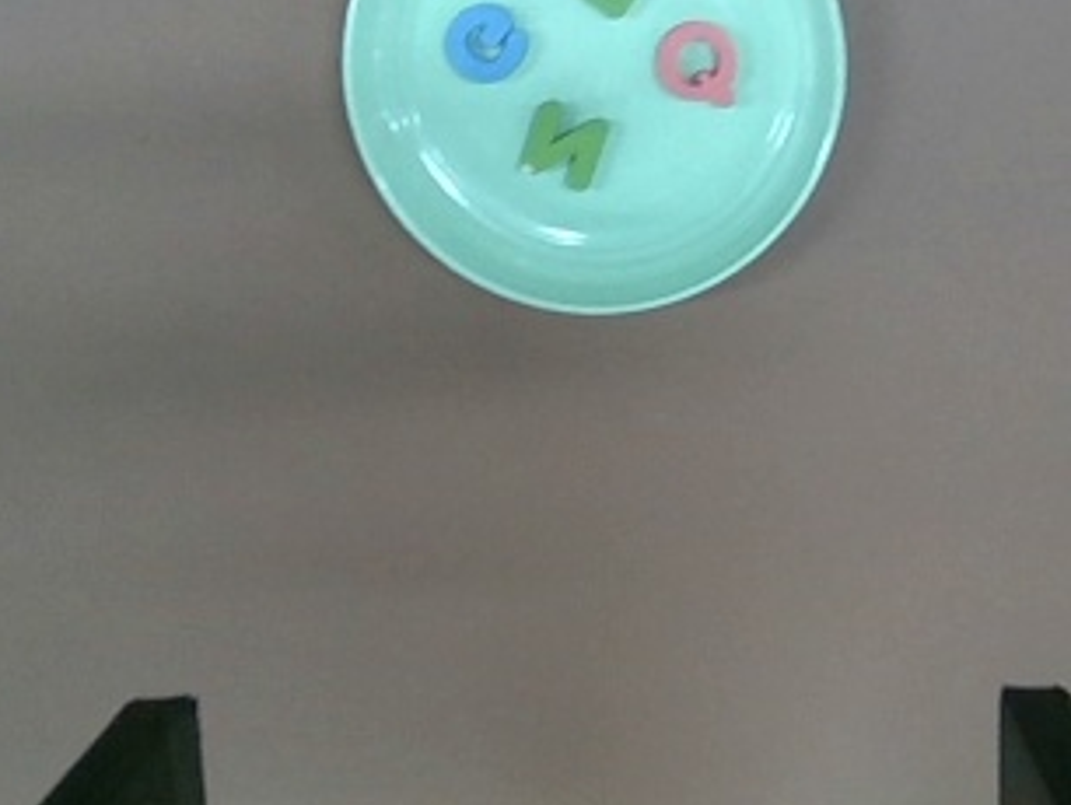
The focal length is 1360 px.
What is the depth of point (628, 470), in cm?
60.1
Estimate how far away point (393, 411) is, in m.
0.596
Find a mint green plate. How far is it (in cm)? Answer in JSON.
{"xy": [596, 61], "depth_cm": 55.7}
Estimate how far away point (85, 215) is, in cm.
57.8
